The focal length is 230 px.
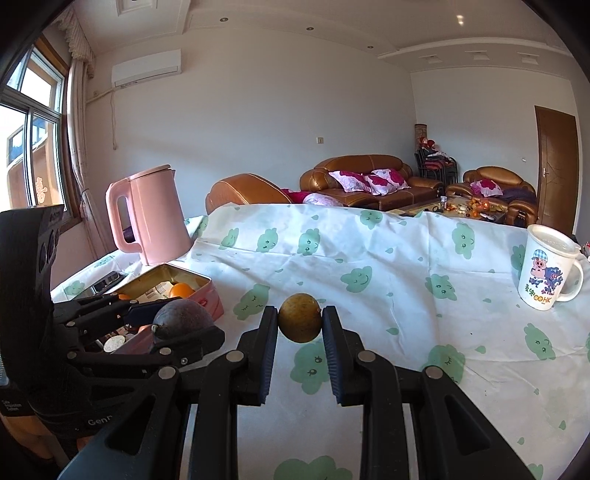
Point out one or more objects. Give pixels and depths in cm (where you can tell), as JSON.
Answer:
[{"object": "white cartoon mug", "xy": [549, 267]}, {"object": "pink kettle", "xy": [151, 218], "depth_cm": 41.7}, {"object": "small yellow-brown round fruit", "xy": [299, 322], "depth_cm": 11.2}, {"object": "tin", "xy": [207, 286], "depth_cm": 25.1}]

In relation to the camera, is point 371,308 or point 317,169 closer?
point 371,308

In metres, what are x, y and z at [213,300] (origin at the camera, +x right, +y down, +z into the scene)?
(-0.102, 0.056, 0.259)

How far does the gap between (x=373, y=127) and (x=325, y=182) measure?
1629 millimetres

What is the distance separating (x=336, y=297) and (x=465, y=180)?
3.931 m

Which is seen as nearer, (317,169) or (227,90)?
(227,90)

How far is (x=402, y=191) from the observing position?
8.522 feet

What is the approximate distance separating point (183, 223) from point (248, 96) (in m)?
2.418

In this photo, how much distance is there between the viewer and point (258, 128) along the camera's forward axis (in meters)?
2.325

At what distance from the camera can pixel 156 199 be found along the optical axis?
0.412 m

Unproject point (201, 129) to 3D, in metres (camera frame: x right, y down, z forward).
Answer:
(-1.041, -1.348, 2.017)

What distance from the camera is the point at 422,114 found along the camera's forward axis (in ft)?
11.120

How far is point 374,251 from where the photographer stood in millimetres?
372

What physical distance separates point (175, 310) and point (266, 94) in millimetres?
2864

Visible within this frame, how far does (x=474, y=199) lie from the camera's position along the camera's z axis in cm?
160.7

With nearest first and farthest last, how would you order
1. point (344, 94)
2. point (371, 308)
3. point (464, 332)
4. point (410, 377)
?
point (410, 377), point (464, 332), point (371, 308), point (344, 94)

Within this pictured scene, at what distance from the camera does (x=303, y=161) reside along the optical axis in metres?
2.741

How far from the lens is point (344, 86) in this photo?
2637 mm
